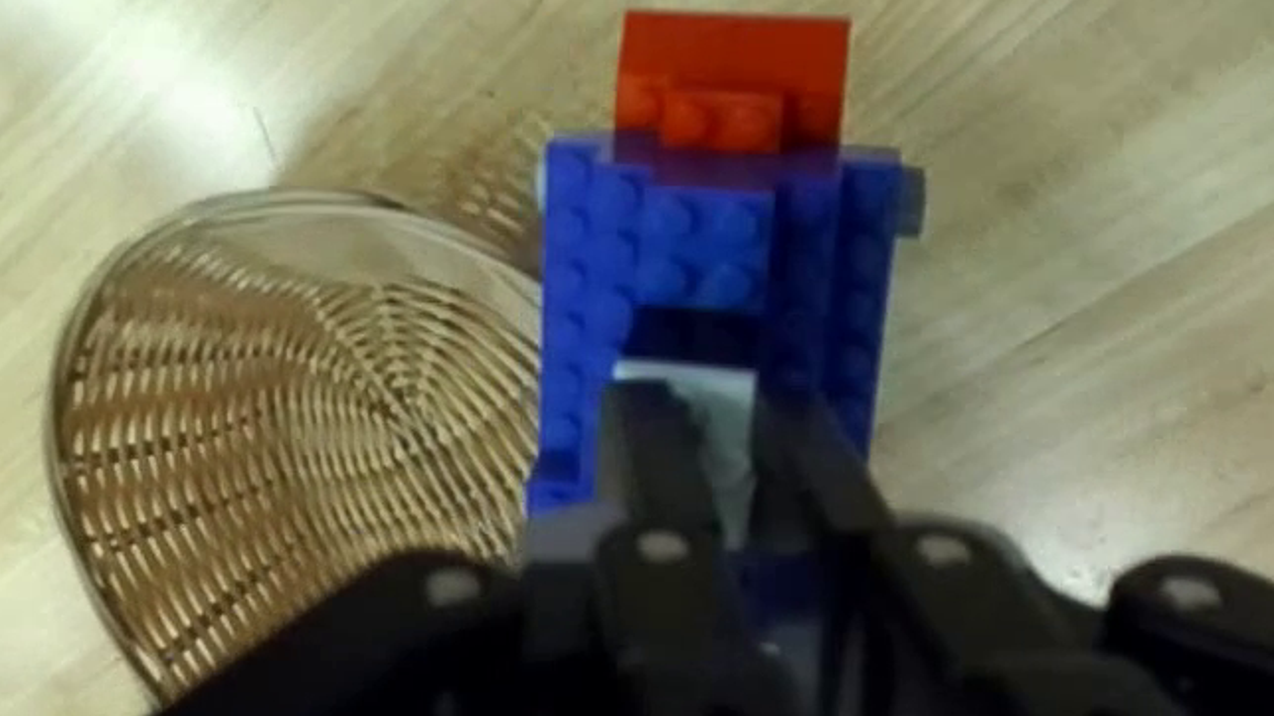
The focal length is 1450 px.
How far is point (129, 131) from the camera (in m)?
0.355
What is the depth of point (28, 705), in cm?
45.0
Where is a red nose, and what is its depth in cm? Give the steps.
Position in the image: (734, 82)
Edges: (617, 81), (844, 90)
Span in pixels = √((844 − 617)² + (90 − 81)²) = 227 px
True span ≈ 3.0 cm
Depth = focal length × true span / span in pixels = 1450 × 3.0 / 227 = 19.2 cm
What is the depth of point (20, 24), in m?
0.354
